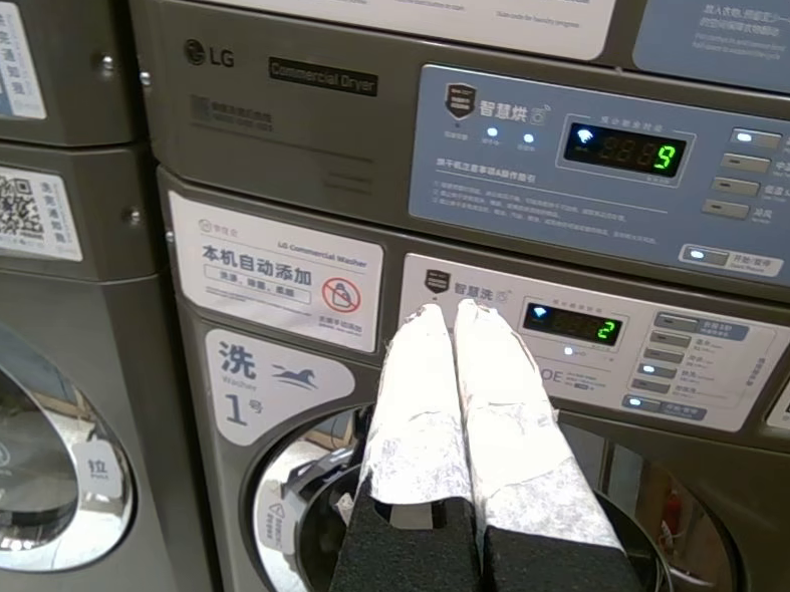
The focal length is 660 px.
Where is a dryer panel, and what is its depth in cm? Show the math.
Pixel: (625, 155)
Opposite edges: (567, 266), (599, 66)
Apparent size = √((599 − 567)² + (266 − 66)²) = 203 px
Real size ≈ 13.1 cm
Distance from the camera = focal length × real size ÷ apparent size = 660 × 13.1 ÷ 203 = 42.6 cm
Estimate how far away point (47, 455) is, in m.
0.812
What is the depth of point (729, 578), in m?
0.647
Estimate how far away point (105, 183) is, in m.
0.570
